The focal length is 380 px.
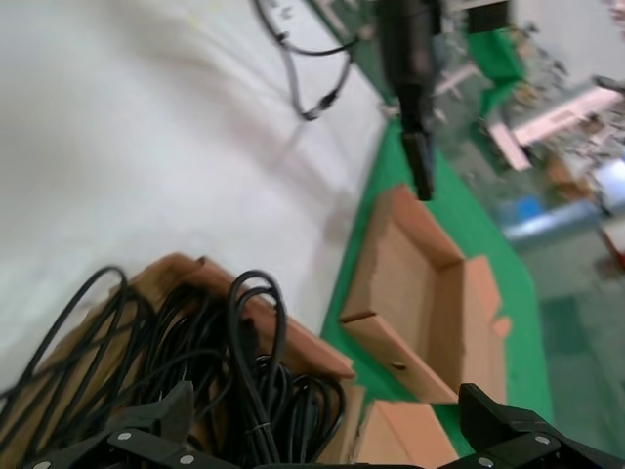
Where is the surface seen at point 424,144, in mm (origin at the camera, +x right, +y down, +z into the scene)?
(129, -108, 447)

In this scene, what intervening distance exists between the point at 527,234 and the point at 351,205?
3980 millimetres

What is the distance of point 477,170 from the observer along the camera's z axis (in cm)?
384.9

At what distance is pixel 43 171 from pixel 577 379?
12.479 ft

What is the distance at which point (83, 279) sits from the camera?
0.936 feet

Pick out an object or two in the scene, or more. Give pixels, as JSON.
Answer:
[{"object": "cables", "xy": [206, 362]}]

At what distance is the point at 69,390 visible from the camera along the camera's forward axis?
239 millimetres

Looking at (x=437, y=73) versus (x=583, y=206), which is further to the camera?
(x=583, y=206)

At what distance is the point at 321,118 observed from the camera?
0.623m

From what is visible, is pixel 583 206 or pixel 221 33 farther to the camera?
pixel 583 206

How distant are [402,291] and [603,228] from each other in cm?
607.9

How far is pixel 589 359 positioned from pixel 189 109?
412.0 cm

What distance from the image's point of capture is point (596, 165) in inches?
184.53

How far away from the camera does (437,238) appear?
60.9 centimetres

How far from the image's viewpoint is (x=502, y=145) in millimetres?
4250

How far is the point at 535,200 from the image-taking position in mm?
4466

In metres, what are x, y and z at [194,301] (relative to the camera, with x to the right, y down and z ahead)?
(-0.102, 0.056, 0.326)

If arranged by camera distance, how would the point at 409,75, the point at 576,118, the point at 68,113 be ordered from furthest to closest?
the point at 576,118 > the point at 409,75 > the point at 68,113
